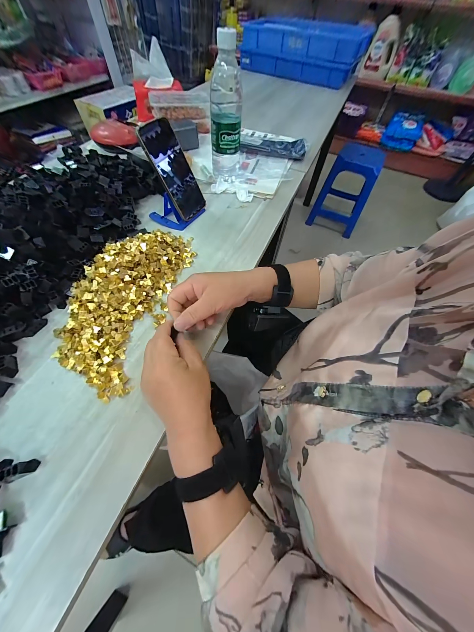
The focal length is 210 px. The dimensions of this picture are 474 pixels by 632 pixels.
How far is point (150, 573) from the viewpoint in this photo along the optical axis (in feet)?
2.306

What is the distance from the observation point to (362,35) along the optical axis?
82.7cm

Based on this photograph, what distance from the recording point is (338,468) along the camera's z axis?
0.576 feet

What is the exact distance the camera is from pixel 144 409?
10.38 inches

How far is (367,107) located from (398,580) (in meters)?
2.770

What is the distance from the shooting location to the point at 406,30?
1324 mm

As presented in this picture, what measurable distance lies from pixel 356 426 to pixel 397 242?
239.5cm

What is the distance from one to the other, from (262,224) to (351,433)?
405 mm

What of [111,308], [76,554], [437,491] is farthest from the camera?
[111,308]

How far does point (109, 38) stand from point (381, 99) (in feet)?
7.207

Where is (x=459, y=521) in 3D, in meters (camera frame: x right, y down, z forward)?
(0.127, 0.117, 0.121)

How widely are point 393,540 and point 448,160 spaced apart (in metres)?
2.620

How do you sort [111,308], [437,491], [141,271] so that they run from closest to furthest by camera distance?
[437,491], [111,308], [141,271]

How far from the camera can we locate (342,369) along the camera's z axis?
228 mm

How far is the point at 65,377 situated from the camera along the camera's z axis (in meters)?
0.276

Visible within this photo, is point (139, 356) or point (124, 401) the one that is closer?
point (124, 401)

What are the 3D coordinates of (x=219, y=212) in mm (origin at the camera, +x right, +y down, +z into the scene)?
(-39, -231, 476)

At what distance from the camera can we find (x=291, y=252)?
150.2 centimetres

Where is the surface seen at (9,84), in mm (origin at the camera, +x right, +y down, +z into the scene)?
(-1285, -1307, 1202)

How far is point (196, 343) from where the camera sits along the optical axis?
31.3 cm

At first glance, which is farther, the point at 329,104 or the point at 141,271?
the point at 329,104

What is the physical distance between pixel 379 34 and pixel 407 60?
0.909 ft
